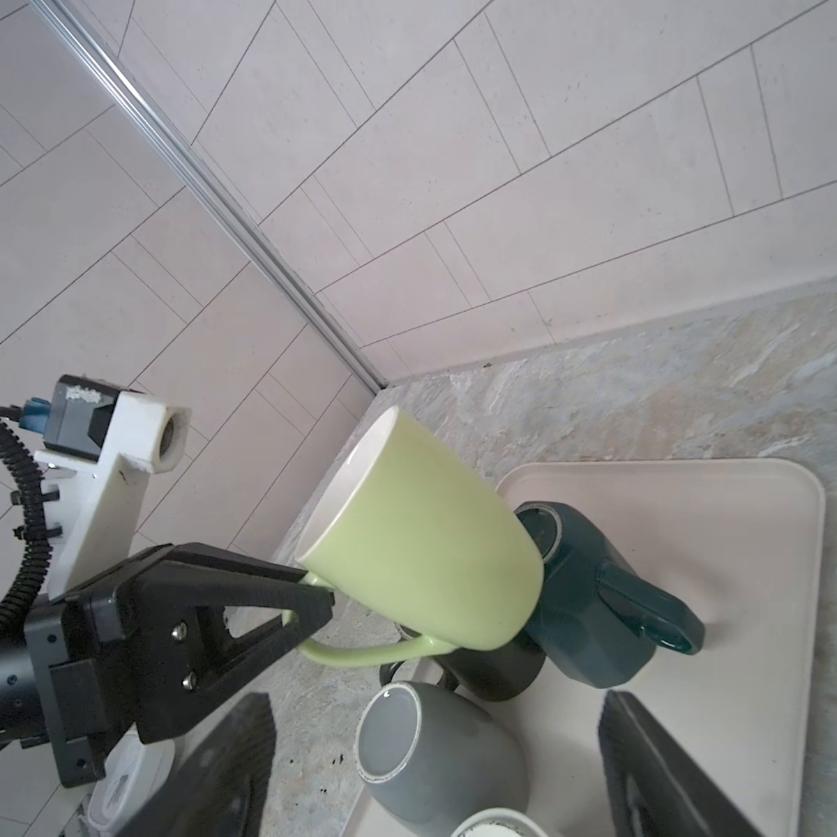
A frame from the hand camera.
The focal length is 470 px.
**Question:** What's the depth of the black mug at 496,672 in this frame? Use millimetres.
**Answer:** 342 mm

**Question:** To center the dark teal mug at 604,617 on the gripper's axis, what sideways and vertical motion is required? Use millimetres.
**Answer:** right 100 mm, down 127 mm

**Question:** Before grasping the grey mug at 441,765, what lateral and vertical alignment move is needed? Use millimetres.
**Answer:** right 1 mm, down 188 mm

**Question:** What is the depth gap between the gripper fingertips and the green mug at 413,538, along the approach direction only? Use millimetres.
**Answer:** 93 mm

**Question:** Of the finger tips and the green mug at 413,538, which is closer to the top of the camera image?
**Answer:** the green mug at 413,538

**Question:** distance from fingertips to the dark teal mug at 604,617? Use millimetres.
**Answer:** 220 mm

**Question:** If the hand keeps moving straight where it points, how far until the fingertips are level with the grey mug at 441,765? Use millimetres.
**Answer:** 103 mm

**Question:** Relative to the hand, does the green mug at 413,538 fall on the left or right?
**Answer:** left

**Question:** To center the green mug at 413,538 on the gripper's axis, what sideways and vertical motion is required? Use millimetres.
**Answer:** left 11 mm, down 30 mm

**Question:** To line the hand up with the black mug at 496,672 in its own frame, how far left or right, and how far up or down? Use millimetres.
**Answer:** right 42 mm, down 204 mm

